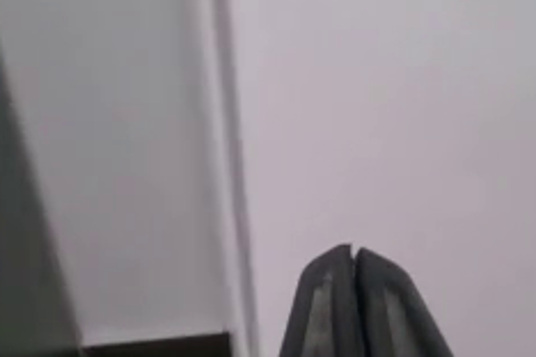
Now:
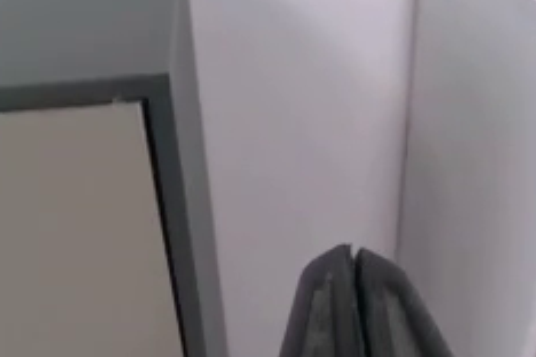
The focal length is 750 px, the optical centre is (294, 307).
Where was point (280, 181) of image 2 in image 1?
[68, 16]
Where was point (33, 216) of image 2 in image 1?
out of view
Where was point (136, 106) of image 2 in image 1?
out of view
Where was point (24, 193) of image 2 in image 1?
out of view
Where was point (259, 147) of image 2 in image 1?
out of view
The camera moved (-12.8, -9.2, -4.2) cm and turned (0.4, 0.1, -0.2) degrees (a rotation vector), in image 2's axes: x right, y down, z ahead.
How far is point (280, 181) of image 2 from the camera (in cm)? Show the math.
Same point in image 1: (68, 16)
Lens distortion: small
With the camera's turn undone = (68, 16) rotated by (-0.4, -0.1, 0.2) degrees = (68, 21)
Disparity in x = 68 - 280 = -212 px
Pixels from centre = 68 - 294 = -226 px
Depth = (focal length · move right - pixels from centre · move ahead) / disparity = (750 · (-12.8) - (-226) · (-4.2)) / (-212) = (-9600 - 949.2) / (-212) = -10549.2 / (-212) = 49.8 cm
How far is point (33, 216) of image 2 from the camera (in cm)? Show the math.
Same point in image 1: out of view, so can't triangulate
Depth by eye ≈ 25.2 cm
